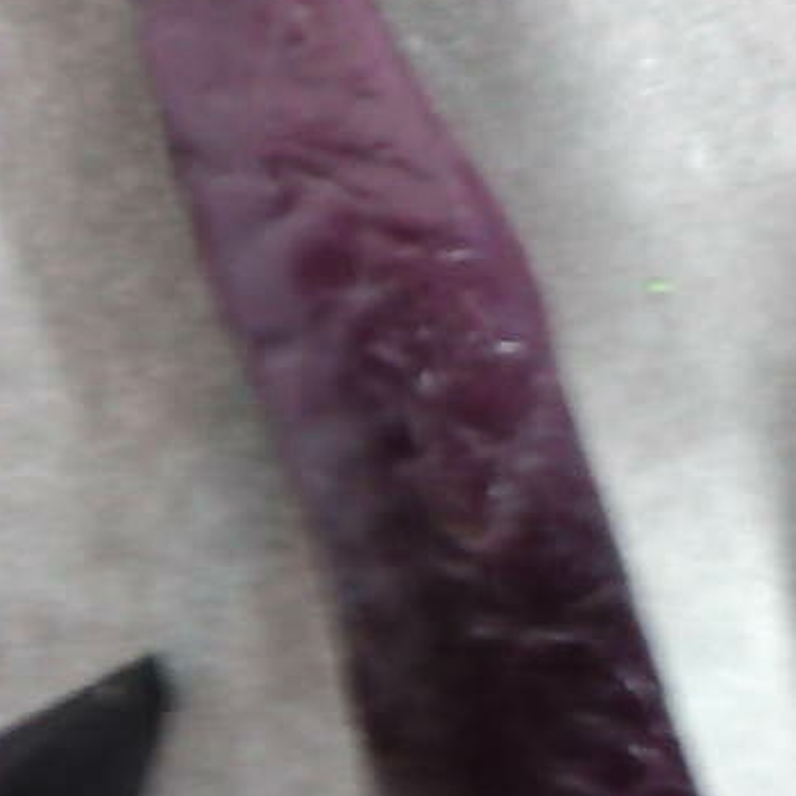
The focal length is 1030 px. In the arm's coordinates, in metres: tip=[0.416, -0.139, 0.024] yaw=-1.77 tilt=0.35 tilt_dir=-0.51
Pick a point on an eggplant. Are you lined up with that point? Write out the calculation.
Eggplant: pixel (441, 547)
Going straight down, the gripper lands at: (499, 685)
Error right in the image ≈ -0.008 m
Error up in the image ≈ 0.020 m
Image right, in the arm's axes = (cos(yaw), sin(yaw)) = (cos(-1.77), sin(-1.77)) = (-0.198, -0.980)
Image up, in the arm's axes = (-sin(yaw), cos(yaw)) = (0.980, -0.198)
Move = error right × image right + error up × image up = -0.008 × (-0.198, -0.980) + 0.020 × (0.980, -0.198) = (0.021, 0.004) m
New position = tip + move = (0.416, -0.139) + (0.021, 0.004) = (0.437, -0.135) m
Length of the move = √(0.021² + 0.004²) = 0.021 m
Lined up (within 0.02 m)? 0.021 ≥ 0.02, so no
